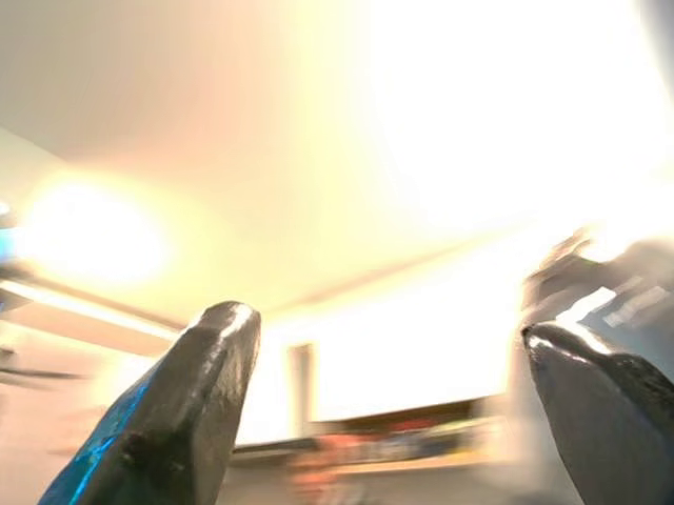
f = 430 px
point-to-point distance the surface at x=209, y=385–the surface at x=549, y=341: 7 cm
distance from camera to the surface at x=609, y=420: 7 cm
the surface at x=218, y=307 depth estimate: 9 cm
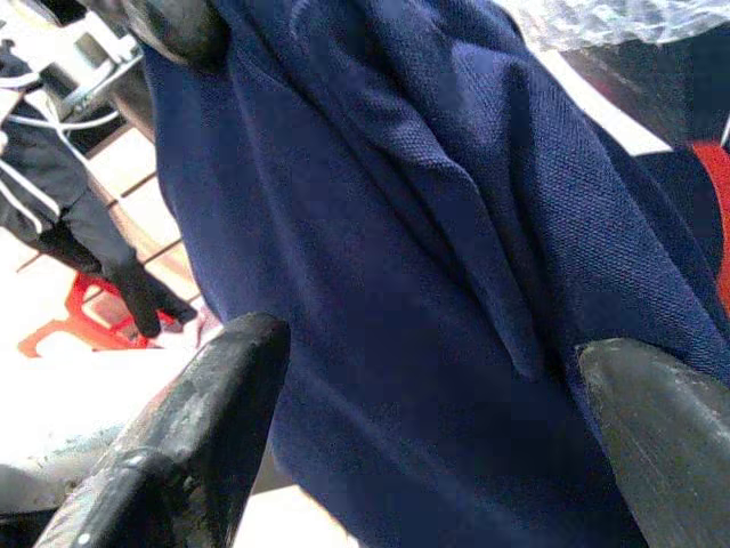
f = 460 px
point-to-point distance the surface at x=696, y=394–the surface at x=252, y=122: 11 cm
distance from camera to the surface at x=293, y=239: 12 cm
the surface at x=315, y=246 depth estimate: 12 cm
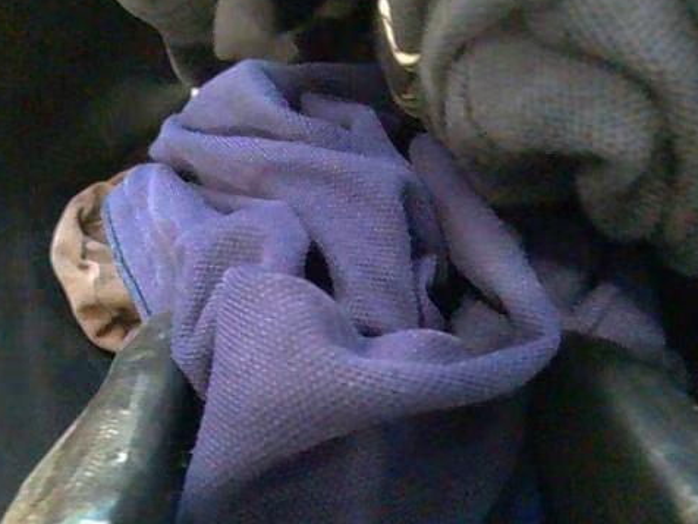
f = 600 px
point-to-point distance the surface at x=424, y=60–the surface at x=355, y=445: 5 cm
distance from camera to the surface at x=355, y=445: 7 cm
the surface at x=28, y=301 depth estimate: 25 cm
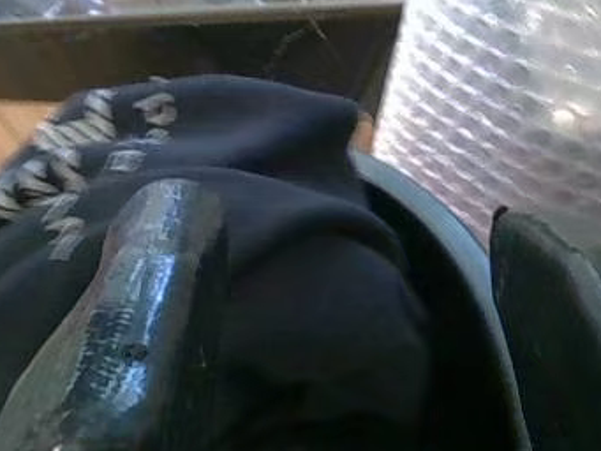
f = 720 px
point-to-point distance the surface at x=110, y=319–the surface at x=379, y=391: 9 cm
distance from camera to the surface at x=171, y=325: 7 cm
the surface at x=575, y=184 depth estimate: 20 cm
